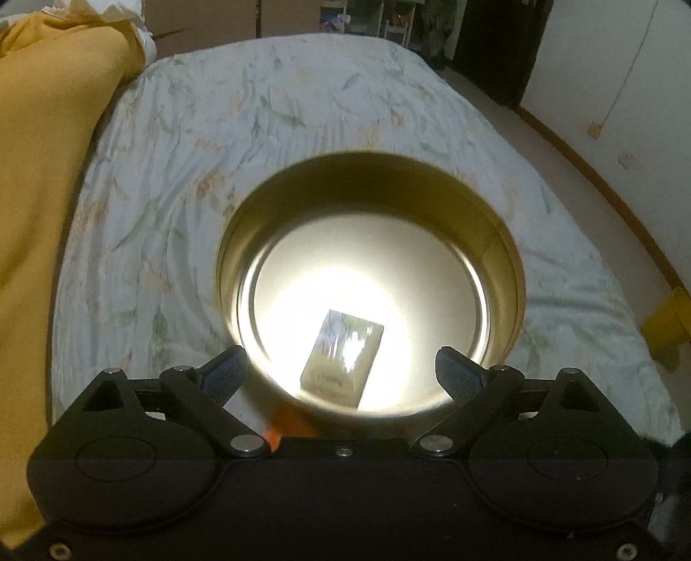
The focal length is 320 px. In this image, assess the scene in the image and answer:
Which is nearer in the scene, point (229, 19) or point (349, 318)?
point (349, 318)

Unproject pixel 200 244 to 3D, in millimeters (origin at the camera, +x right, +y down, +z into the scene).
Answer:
(-168, -34, 350)

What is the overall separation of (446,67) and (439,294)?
3133mm

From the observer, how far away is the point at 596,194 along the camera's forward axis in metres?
1.568

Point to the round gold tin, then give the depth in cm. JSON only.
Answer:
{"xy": [502, 242], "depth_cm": 31.0}

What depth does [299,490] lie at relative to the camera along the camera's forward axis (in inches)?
1.84

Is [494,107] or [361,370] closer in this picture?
[361,370]

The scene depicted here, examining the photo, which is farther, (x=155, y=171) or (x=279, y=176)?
(x=155, y=171)

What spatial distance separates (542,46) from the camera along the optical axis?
156.9 cm

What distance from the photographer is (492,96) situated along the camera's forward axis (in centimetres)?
221.6

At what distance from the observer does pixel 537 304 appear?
34.5 cm

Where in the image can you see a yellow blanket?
(30, 215)

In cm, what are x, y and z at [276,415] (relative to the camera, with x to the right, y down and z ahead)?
(-6.1, 12.8, 26.7)

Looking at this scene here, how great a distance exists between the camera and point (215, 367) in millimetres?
110

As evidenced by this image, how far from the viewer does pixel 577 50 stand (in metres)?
1.313

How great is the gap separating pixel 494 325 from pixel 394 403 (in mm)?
137

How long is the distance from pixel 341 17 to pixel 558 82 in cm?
160.2

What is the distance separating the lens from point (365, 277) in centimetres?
35.5

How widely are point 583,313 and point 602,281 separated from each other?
0.090m

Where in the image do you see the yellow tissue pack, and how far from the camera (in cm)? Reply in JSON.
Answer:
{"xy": [343, 360], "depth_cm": 27.4}
